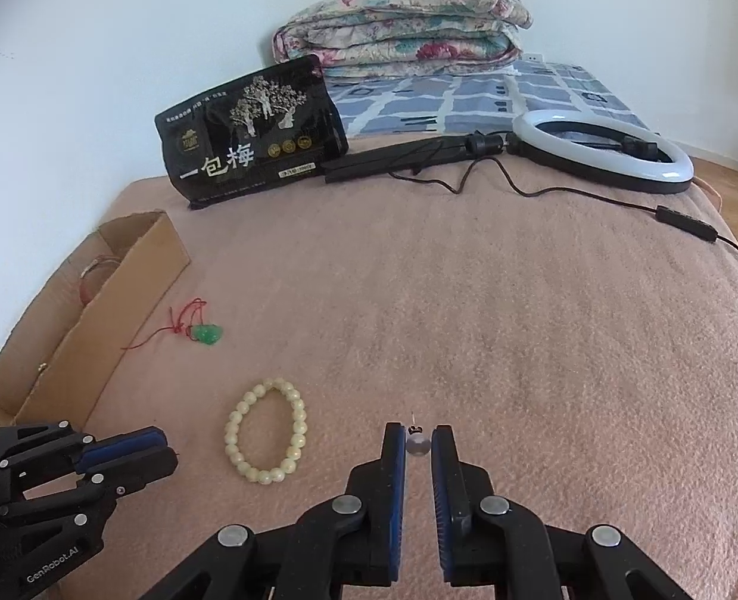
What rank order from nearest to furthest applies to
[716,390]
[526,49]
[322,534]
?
[322,534] → [716,390] → [526,49]

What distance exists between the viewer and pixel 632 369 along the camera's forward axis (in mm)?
169

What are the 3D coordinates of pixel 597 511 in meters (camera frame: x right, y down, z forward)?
(0.104, 0.096, 0.123)

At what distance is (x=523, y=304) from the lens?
0.732 ft

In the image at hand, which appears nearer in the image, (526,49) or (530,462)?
(530,462)

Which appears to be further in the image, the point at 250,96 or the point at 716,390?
the point at 250,96

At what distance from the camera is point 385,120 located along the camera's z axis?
0.622m

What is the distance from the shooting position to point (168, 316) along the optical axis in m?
0.299

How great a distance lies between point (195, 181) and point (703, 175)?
166.1 centimetres

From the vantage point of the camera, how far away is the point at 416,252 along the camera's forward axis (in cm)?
28.6

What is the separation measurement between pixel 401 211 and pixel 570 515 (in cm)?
28.2

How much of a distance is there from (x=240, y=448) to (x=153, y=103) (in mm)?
836

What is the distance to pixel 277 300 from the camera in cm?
27.7

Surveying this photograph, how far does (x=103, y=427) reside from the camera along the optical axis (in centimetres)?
22.2

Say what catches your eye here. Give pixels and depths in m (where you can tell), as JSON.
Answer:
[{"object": "folded quilt", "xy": [403, 25], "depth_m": 0.828}, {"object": "ring light", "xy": [606, 153]}, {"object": "cardboard box", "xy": [129, 281], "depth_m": 0.279}, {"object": "cream bead bracelet", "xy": [233, 430]}]

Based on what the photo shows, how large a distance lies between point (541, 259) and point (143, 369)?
1.069ft

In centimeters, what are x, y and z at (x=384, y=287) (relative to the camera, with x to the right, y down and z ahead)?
(1.1, -0.9, 26.1)

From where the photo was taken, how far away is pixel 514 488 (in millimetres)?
144
